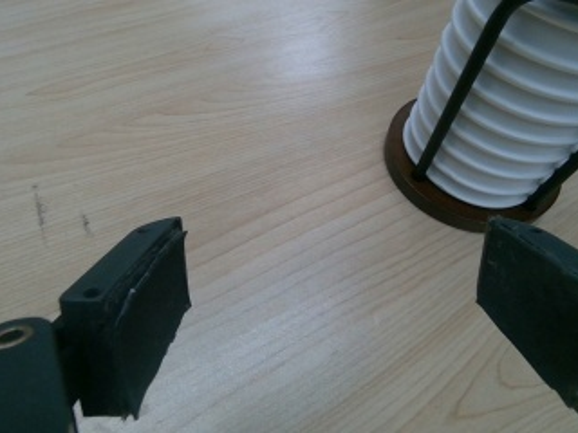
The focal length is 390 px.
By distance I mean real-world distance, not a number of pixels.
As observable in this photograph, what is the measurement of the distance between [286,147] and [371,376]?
5.57 inches

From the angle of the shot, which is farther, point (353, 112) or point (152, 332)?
point (353, 112)

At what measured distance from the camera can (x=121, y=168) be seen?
0.232 m

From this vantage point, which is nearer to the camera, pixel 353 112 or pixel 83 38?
pixel 353 112

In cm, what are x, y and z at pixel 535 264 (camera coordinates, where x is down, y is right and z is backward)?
(0.9, 4.8, -7.6)

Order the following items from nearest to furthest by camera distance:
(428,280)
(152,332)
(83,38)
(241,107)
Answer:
1. (152,332)
2. (428,280)
3. (241,107)
4. (83,38)

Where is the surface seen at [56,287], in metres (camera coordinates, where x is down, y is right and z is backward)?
(0.035, -0.113, -0.190)

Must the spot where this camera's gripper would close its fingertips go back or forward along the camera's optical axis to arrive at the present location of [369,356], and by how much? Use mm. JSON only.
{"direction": "forward", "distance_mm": 67}

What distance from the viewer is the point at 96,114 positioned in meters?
0.254

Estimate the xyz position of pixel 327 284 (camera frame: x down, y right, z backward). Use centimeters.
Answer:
(3.4, 2.0, -19.9)

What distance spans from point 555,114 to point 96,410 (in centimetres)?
18.8

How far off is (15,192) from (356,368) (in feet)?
0.675

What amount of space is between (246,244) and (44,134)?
0.149 m

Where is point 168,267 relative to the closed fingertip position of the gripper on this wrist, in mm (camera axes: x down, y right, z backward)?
(4, -37, 27)

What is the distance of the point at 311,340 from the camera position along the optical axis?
184mm

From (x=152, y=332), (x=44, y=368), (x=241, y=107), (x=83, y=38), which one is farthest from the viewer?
(x=83, y=38)

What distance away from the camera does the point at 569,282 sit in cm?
6.7

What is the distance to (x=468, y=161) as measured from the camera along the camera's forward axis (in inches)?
7.69

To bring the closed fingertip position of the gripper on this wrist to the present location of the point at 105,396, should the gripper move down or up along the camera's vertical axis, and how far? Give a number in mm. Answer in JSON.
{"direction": "down", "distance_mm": 24}

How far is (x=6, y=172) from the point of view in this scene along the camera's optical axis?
0.226 metres

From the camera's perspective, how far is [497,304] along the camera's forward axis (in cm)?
8.8

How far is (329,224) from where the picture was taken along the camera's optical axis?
0.219 metres

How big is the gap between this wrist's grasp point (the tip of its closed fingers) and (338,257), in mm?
97

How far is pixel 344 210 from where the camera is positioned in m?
0.224

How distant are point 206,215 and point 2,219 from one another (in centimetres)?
10.8

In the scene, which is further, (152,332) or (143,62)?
(143,62)

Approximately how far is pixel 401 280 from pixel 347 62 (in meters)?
0.178
